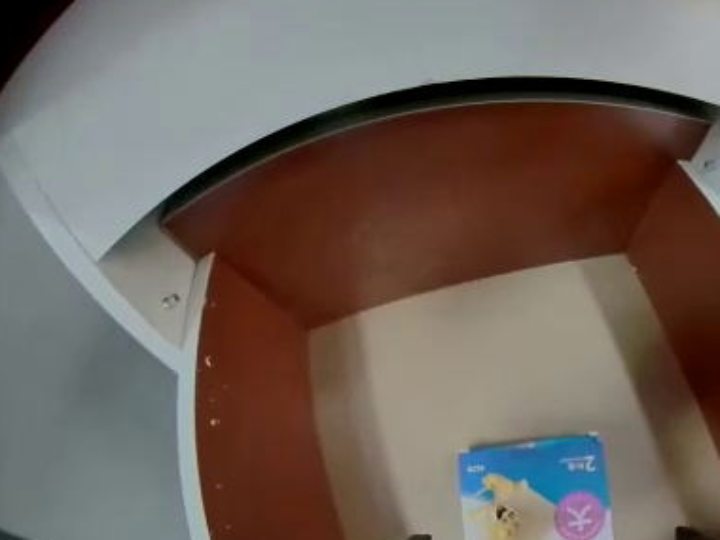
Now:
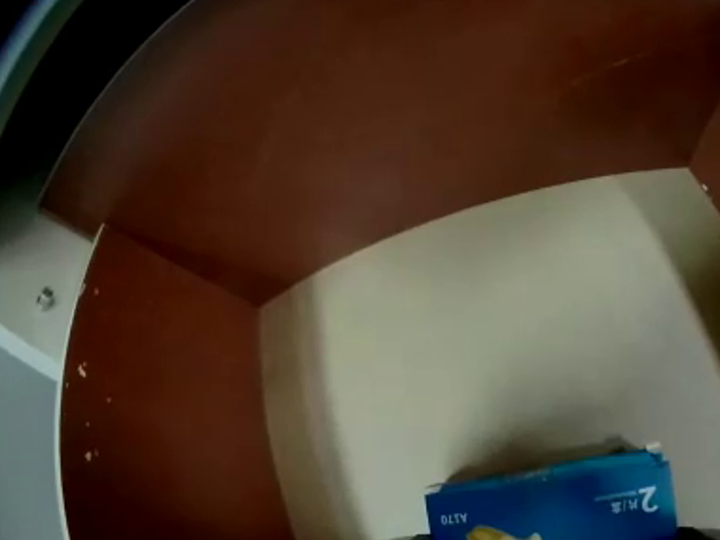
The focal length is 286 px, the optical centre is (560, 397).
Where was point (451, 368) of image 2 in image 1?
[464, 386]
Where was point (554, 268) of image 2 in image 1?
[532, 324]
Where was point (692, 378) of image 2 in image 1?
[617, 396]
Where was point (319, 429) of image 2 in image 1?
[363, 423]
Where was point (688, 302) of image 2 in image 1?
[617, 348]
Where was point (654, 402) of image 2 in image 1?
[592, 411]
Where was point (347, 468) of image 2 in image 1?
[385, 451]
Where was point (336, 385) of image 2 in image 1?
[378, 393]
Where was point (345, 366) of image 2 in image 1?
[386, 380]
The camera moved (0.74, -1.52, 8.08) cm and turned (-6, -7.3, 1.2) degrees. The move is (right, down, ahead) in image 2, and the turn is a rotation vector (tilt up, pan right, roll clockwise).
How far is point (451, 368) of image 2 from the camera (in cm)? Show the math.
In image 1: (464, 386)
Lens distortion: small
Corrected for the turn = (464, 386) rotated by (6, 7.3, -1.2) degrees = (502, 358)
Parallax in x = 502 - 451 = 51 px
Pixels from centre = 502 - 560 = -58 px
Depth = (focal length * move right - pixels from centre * move ahead) / parallax = (286 * 0.74 - (-58) * 8.08) / 51 = (211.64 - (-468.64)) / 51 = 680.28 / 51 = 13.3 cm
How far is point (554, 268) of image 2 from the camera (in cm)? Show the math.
In image 1: (532, 324)
Lens distortion: too large to triangulate
Estimated depth ~ 14.5 cm
